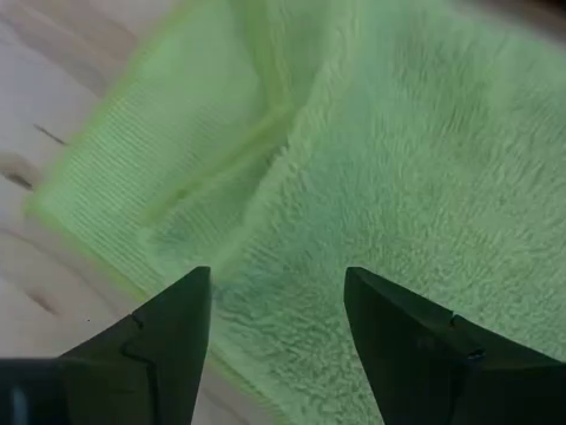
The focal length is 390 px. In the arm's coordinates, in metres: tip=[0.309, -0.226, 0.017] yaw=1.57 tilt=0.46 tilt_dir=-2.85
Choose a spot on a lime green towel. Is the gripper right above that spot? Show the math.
Lime green towel: at (323, 136)
Spot straight below the gripper: (282, 275)
Gap right in the image ≈ 0.014 m
Gap up in the image ≈ 0.046 m
Image right, in the arm's axes = (cos(yaw), sin(yaw)) = (cos(1.57), sin(1.57)) = (0.001, 1.000)
Image up, in the arm's axes = (-sin(yaw), cos(yaw)) = (-1.000, 0.001)
Move = gap right × image right + gap up × image up = 0.014 × (0.001, 1.000) + 0.046 × (-1.000, 0.001) = (-0.046, 0.014) m
Goal = tip + move = (0.309, -0.226) + (-0.046, 0.014) = (0.263, -0.212) m
Length of the move = √((-0.046)² + 0.014²) = 0.048 m
Lined up (within 0.02 m)? 0.048 ≥ 0.02, so no
